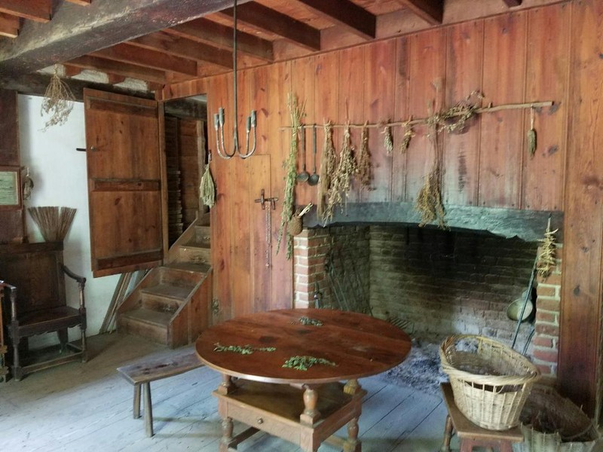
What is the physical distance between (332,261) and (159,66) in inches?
81.7

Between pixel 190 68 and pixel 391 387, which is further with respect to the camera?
pixel 190 68

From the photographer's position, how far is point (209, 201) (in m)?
3.87

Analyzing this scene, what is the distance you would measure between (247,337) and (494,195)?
1544mm

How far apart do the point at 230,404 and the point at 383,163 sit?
5.56ft

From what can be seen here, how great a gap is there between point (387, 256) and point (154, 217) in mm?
2275

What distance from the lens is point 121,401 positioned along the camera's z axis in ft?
9.39

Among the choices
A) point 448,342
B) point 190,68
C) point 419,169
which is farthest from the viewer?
point 190,68

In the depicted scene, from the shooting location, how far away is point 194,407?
2777 millimetres

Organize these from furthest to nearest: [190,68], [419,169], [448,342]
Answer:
[190,68], [419,169], [448,342]

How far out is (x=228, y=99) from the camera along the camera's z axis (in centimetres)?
368

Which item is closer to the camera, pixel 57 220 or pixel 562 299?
pixel 562 299

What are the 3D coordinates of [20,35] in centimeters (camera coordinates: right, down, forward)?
(-169, -114, 265)

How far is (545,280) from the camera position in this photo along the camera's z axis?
234cm

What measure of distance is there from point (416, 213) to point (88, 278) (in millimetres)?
3052

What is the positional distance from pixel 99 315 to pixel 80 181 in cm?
127

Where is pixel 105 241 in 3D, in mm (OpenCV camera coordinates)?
(-1735, 137, 3895)

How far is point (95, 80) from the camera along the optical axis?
3922mm

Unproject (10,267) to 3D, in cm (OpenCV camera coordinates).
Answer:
(-230, 33, 348)

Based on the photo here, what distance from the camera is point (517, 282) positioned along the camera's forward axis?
3.44 m

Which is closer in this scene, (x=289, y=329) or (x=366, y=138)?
(x=289, y=329)

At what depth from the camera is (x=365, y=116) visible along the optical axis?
289cm

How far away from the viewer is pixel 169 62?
3.54 metres
